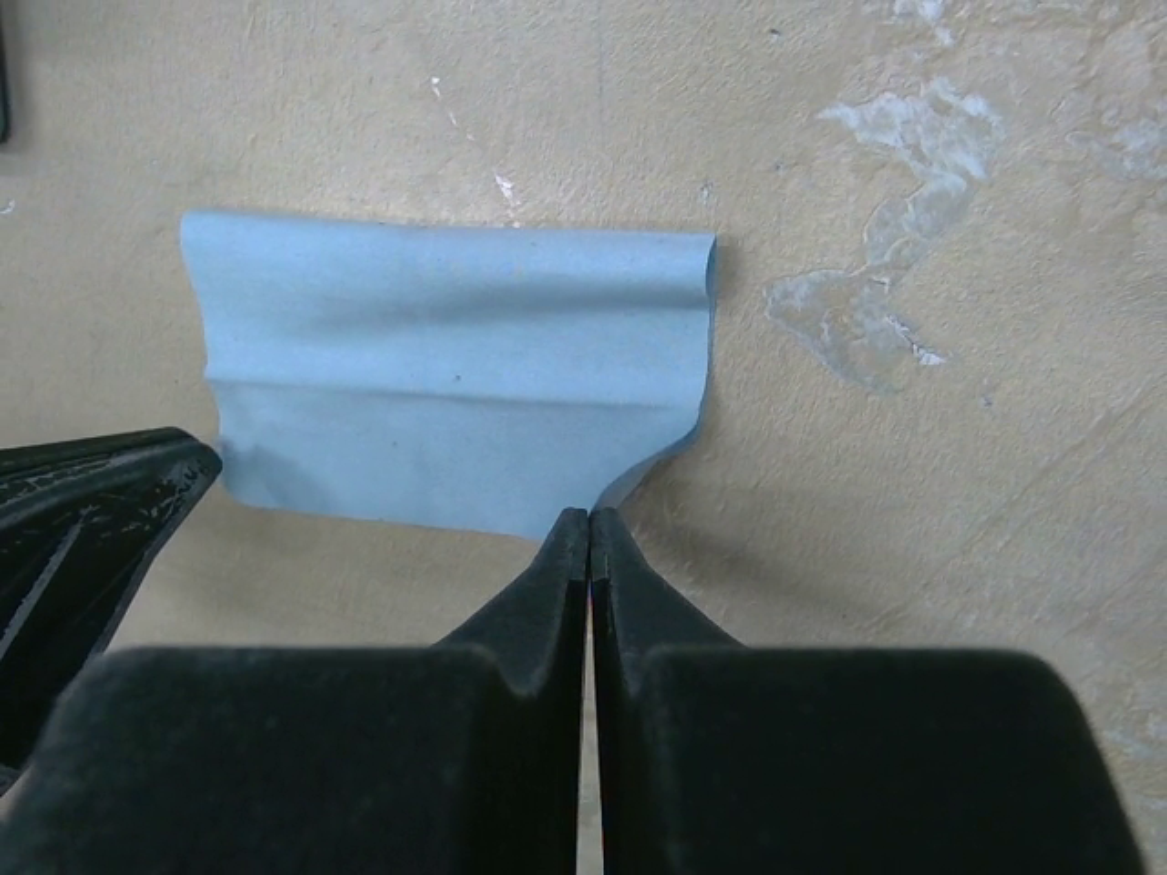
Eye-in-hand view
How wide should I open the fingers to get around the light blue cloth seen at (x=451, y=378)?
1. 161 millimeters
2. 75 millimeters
2.
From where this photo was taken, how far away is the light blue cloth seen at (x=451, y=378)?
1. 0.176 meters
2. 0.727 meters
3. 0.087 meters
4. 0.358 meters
1.
